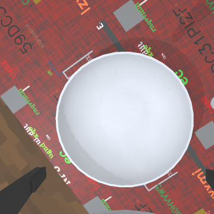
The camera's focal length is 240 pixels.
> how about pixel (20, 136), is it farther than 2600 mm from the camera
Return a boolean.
False
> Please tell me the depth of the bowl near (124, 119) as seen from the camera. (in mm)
Roughly 388 mm from the viewpoint.
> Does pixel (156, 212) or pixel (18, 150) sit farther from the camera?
Probably pixel (18, 150).
